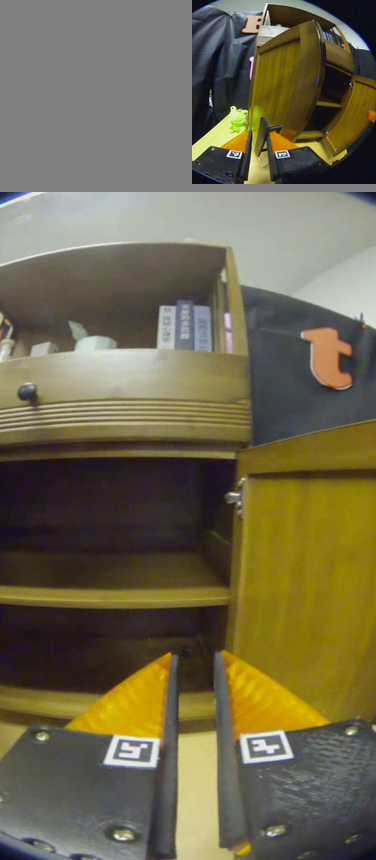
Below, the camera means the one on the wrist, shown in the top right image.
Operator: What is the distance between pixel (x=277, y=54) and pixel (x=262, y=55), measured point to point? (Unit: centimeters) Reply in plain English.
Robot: Somewhere around 6.6cm.
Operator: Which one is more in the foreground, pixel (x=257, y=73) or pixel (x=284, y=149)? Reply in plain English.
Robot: It's pixel (x=284, y=149).
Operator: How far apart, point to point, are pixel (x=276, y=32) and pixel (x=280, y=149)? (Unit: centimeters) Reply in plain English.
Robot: The distance is about 26.8cm.
